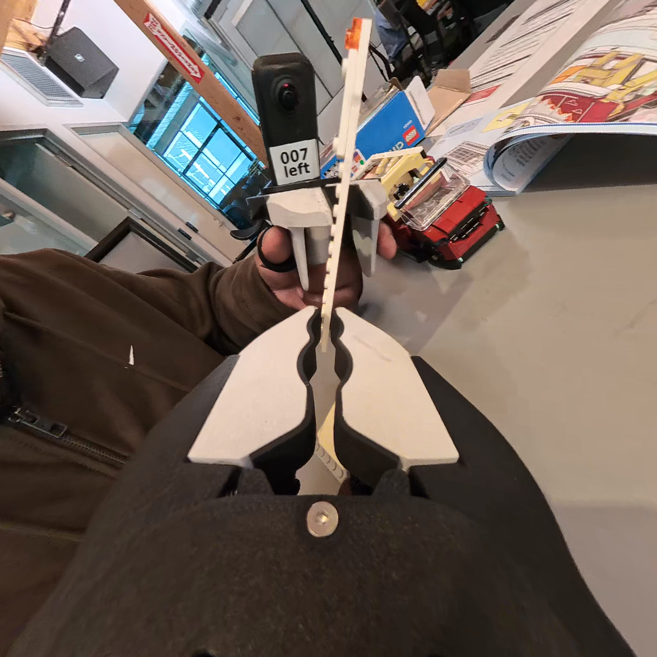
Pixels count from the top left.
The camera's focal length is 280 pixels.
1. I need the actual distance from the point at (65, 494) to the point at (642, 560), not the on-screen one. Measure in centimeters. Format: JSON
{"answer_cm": 30.8}
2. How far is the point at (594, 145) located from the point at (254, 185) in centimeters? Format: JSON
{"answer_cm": 519.9}
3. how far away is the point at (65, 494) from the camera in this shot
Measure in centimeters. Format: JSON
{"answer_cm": 19.5}
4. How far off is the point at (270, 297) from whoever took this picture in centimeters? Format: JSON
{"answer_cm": 28.8}
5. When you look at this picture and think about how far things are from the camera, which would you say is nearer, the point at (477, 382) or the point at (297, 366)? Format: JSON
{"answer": "point at (297, 366)"}
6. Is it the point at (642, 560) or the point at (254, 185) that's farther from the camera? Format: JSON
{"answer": "point at (254, 185)"}
